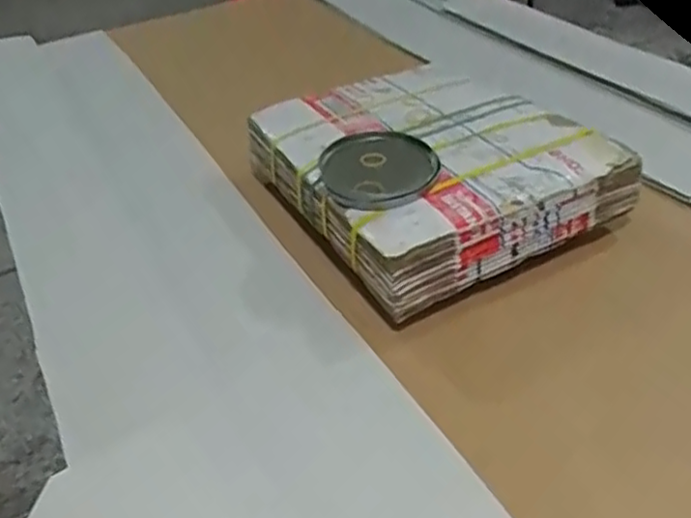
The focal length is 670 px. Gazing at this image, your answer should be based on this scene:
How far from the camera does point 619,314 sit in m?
0.961

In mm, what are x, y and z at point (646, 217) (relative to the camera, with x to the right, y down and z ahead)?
(459, -63, 1030)

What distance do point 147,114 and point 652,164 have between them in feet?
2.575

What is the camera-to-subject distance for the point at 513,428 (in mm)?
961

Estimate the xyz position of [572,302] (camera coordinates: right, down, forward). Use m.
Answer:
(0.328, 0.062, 0.973)

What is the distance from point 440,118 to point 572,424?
511 mm

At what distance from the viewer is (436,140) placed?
1017 millimetres

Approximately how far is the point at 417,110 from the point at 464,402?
0.475 m

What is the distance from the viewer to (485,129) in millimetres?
1053

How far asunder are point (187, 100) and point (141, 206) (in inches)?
7.98

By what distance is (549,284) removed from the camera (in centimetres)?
98.0

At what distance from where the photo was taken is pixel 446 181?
3.059 ft

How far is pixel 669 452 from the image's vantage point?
89.7cm

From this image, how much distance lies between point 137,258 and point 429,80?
586 millimetres

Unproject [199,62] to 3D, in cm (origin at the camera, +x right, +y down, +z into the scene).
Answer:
(-24.2, -32.6, 111.9)

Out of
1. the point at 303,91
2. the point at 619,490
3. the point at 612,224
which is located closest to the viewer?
the point at 619,490

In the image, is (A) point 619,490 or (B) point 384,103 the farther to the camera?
(B) point 384,103

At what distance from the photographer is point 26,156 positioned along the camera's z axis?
2.919ft

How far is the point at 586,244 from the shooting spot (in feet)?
3.293

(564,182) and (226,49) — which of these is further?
(226,49)

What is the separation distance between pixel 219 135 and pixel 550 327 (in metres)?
0.635

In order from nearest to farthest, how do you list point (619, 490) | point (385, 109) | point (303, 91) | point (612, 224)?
point (619, 490) → point (612, 224) → point (385, 109) → point (303, 91)

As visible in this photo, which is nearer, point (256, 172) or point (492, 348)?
point (492, 348)
